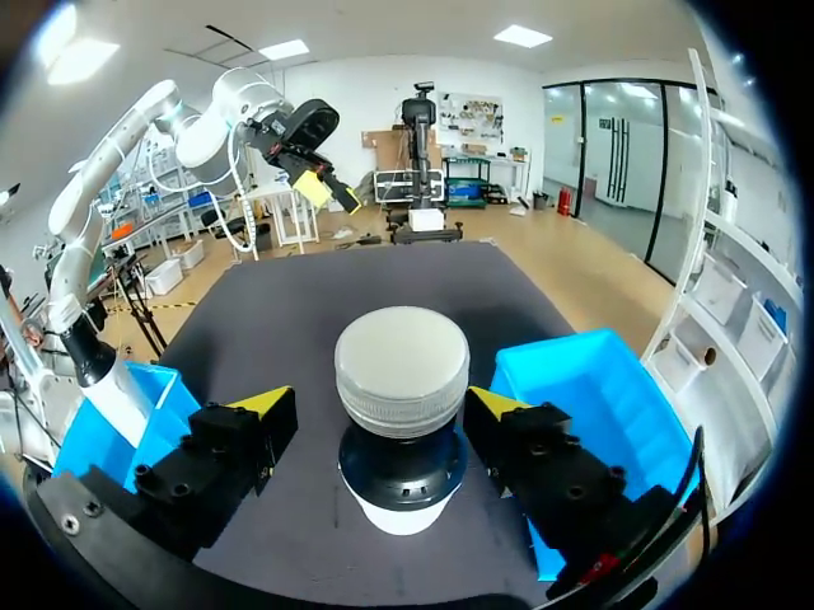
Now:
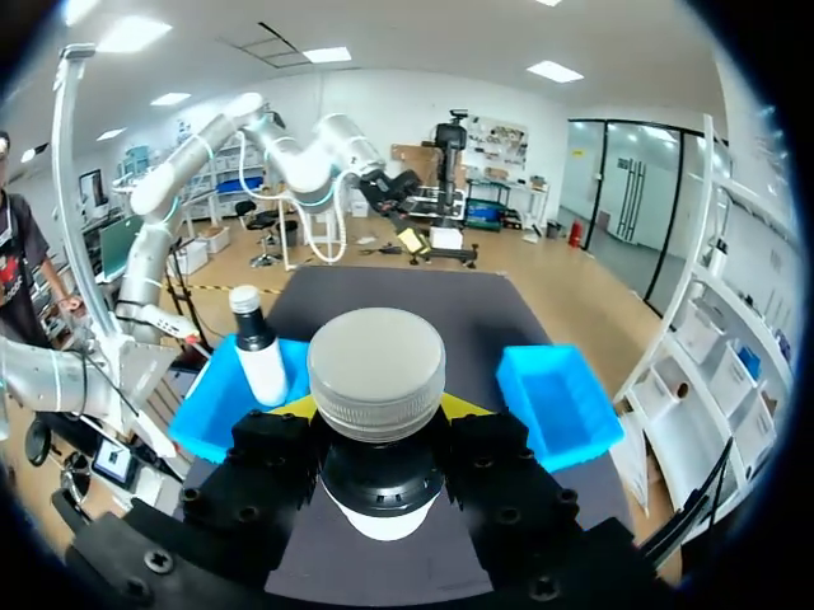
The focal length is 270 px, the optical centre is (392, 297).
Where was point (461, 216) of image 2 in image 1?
[441, 197]
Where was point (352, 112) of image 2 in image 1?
hidden
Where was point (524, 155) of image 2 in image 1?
[501, 127]
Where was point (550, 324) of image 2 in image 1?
[551, 299]
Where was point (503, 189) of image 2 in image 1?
[482, 164]
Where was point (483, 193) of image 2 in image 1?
[463, 171]
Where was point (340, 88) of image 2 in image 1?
[301, 83]
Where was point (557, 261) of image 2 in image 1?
[549, 232]
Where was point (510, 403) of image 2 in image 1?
hidden
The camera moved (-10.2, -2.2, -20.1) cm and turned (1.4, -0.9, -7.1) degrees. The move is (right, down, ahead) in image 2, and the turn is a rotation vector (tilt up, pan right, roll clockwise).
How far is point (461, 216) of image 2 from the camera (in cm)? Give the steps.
Same point in image 1: (441, 197)
Lens distortion: small
Without the rotation = (441, 197) rotated by (-1.4, 0.9, 7.1) degrees = (456, 211)
Disparity in x = 456 − 461 = -5 px, too small to triangulate
Estimated depth ≈ 373.4 cm
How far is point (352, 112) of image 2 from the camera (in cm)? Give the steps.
Same point in image 1: hidden, so can't triangulate
Estimated depth ≈ 355.1 cm
